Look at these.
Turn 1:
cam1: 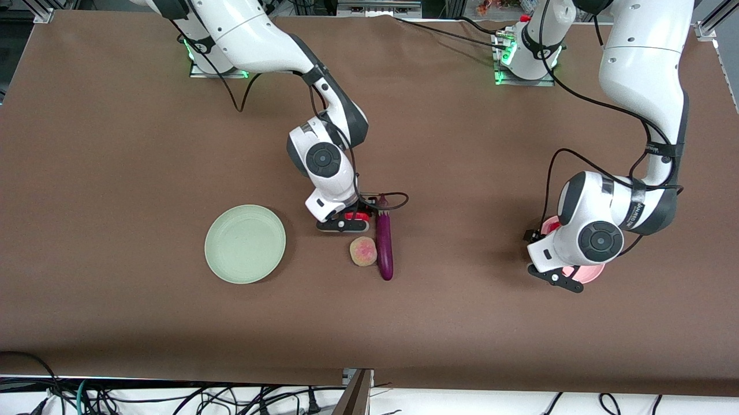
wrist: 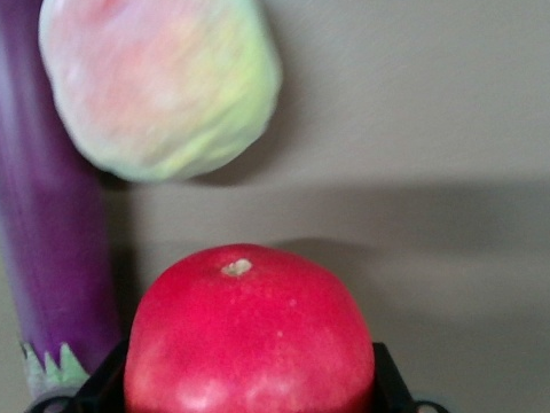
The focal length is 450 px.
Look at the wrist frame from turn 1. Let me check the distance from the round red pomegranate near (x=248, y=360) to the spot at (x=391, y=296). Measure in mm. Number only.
89
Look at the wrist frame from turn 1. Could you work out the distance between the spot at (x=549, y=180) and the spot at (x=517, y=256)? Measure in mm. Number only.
32
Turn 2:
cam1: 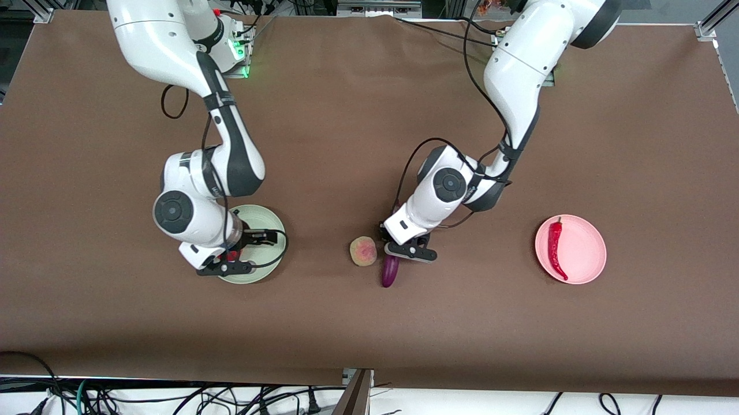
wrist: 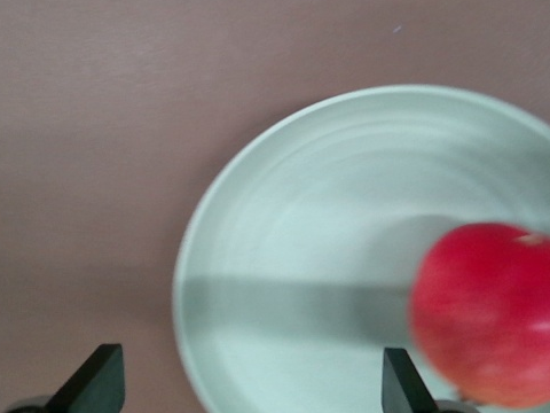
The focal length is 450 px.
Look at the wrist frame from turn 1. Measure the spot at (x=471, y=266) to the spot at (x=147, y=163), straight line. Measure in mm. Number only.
129
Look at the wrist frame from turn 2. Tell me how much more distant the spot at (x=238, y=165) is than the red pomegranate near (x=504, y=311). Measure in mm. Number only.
42
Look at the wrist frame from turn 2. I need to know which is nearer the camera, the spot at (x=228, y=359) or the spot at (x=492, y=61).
spot at (x=492, y=61)
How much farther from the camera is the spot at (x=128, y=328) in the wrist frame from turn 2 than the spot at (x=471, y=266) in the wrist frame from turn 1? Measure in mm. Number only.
91
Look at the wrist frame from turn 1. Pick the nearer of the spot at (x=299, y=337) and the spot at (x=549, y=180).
spot at (x=299, y=337)
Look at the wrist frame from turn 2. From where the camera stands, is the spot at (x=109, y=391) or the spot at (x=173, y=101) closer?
spot at (x=109, y=391)
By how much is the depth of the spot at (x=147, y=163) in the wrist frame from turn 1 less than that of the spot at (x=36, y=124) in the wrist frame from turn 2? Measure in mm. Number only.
112
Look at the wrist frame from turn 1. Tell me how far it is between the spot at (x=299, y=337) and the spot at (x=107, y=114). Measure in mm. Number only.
80
